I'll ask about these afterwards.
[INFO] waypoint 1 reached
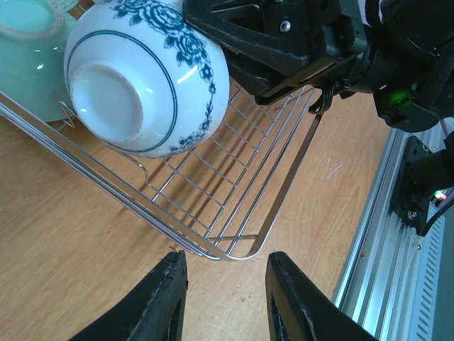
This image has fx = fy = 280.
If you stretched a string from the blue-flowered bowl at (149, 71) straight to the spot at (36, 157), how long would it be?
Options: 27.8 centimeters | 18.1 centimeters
18.1 centimeters
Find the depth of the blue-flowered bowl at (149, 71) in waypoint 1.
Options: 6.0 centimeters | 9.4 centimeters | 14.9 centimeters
14.9 centimeters
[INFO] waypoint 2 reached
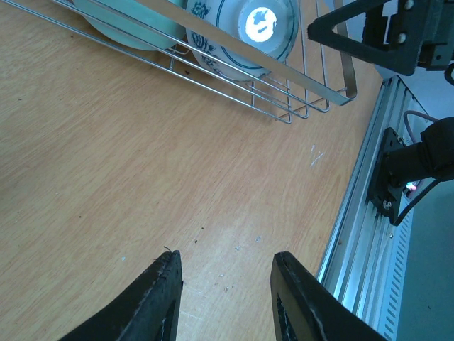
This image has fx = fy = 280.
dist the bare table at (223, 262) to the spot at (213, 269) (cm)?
1.4 centimeters
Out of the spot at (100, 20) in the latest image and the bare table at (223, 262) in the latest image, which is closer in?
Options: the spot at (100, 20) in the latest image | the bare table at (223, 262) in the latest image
the spot at (100, 20) in the latest image
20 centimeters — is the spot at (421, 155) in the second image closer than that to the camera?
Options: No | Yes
No
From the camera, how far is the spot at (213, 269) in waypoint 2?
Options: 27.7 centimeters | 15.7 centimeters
27.7 centimeters
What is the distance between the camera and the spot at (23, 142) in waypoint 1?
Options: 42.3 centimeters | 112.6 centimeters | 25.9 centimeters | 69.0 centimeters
25.9 centimeters
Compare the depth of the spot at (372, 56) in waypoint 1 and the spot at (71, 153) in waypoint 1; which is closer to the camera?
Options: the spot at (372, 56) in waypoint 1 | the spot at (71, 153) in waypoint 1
the spot at (71, 153) in waypoint 1
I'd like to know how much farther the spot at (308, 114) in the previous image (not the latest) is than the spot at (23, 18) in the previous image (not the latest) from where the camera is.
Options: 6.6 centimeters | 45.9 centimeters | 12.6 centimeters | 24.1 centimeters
24.1 centimeters
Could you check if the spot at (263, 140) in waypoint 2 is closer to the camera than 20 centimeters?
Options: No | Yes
No
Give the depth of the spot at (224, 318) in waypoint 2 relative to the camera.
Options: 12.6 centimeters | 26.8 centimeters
26.8 centimeters
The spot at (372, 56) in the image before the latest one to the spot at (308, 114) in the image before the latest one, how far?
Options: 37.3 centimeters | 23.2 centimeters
23.2 centimeters
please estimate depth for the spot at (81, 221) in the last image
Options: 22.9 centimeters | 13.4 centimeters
22.9 centimeters
